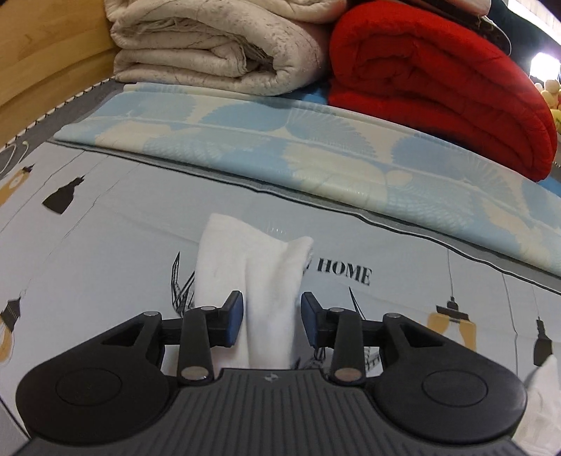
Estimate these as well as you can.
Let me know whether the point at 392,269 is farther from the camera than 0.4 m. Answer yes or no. no
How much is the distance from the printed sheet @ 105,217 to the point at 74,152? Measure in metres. approx. 0.207 m
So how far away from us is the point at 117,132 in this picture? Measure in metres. approx. 0.349 m
